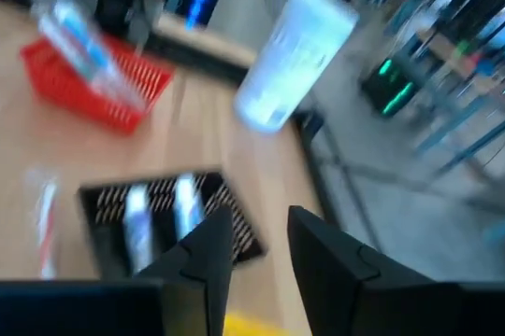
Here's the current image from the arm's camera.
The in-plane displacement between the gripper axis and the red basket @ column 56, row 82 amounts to 8.5 inches left and 1.0 inches up.
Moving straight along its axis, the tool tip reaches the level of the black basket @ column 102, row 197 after 6.0 inches.
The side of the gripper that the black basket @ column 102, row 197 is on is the left.
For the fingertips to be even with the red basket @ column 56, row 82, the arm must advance 10.2 inches.
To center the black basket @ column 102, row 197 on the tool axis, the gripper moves 5.2 inches left and 2.7 inches down.
